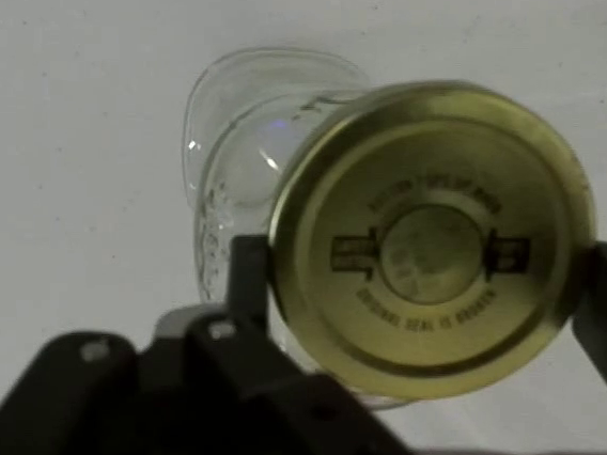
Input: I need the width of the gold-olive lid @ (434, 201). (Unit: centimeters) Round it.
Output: Around 7 centimeters, I'd say.
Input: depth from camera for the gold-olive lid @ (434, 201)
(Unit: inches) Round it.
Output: Depth: 6 inches.
